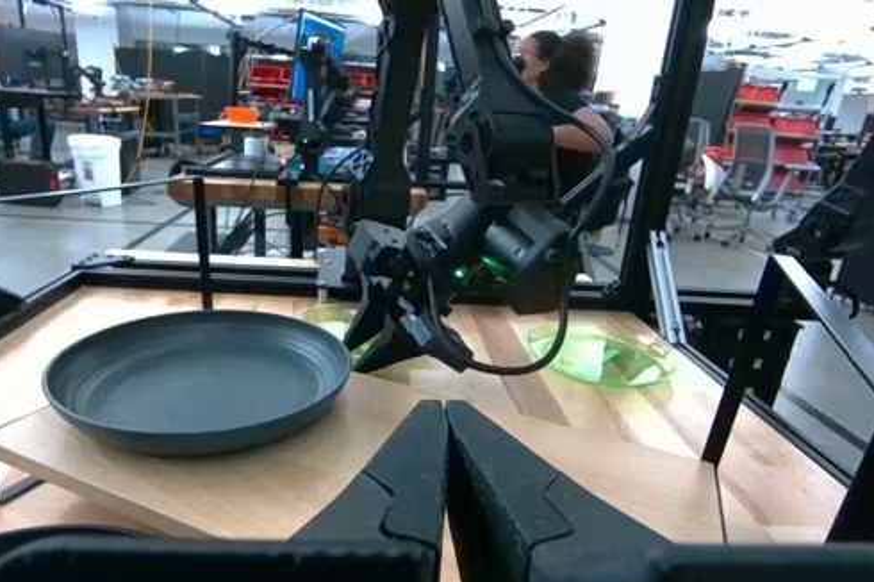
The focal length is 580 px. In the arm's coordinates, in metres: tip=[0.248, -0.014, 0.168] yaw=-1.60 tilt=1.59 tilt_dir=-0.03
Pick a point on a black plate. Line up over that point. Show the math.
Black plate: at (200, 382)
Where the gripper would land: below the picture
Offset right in the picture ≈ -0.150 m
Offset up in the picture ≈ 0.291 m
Picture right, in the arm's axes = (cos(yaw), sin(yaw)) = (cos(-1.60), sin(-1.60)) = (-0.029, -1.000)
Picture up, in the arm's axes = (-sin(yaw), cos(yaw)) = (1.000, -0.029)
Move = offset right × picture right + offset up × picture up = -0.150 × (-0.029, -1.000) + 0.291 × (1.000, -0.029) = (0.295, 0.142) m
Target = tip + move = (0.248, -0.014) + (0.295, 0.142) = (0.543, 0.128) m
Distance to move = √(0.295² + 0.142²) = 0.327 m
Already lined up (within 0.02 m)? 0.327 ≥ 0.02, so no
